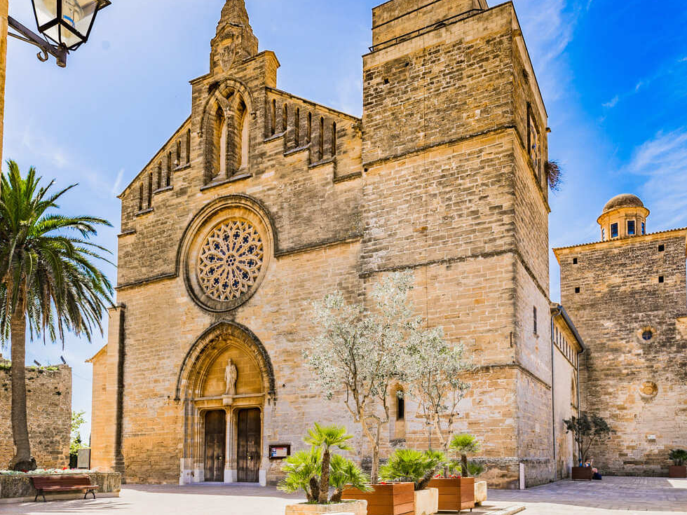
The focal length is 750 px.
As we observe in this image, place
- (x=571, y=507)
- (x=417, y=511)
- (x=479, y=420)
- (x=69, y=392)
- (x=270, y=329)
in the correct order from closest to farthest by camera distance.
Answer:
(x=417, y=511)
(x=571, y=507)
(x=479, y=420)
(x=270, y=329)
(x=69, y=392)

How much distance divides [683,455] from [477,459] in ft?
52.6

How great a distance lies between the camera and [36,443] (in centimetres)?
2600

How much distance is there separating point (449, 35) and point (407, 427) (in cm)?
1041

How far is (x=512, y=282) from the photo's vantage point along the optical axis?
17.9 m

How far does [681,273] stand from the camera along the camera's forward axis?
108 feet

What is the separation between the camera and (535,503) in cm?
1459

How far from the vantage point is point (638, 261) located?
33812 millimetres

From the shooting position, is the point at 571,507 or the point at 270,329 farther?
the point at 270,329

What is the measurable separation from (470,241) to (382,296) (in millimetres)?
5979

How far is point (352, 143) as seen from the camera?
70.1ft

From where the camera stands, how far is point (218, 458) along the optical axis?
892 inches

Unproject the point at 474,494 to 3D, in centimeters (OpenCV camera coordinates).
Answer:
(229, 415, 1317)

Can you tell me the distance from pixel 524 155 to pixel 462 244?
3.39 meters

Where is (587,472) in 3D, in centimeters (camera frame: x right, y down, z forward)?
(864, 763, 2660)

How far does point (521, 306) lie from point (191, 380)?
10426mm

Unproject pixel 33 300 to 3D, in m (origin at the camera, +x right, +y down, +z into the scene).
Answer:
(-7.66, 1.07, 18.66)

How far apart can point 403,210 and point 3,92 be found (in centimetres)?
1594

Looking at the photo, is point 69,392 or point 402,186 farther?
point 69,392

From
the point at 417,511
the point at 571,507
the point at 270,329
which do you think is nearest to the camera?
the point at 417,511

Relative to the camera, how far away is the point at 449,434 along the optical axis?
14.2 m

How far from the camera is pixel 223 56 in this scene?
2491 centimetres
